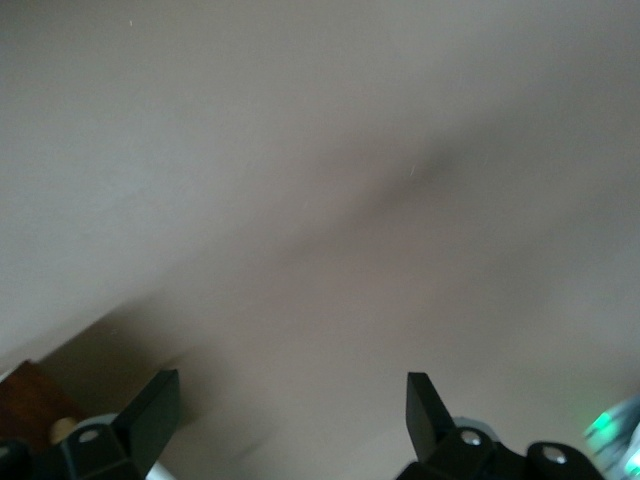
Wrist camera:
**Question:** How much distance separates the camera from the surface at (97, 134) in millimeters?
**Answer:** 405mm

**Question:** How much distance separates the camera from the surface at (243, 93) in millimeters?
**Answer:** 409mm

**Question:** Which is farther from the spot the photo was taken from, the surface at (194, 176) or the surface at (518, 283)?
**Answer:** The surface at (518, 283)

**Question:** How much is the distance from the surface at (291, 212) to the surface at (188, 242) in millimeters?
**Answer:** 123mm

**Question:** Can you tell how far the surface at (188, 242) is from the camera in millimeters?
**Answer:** 443mm

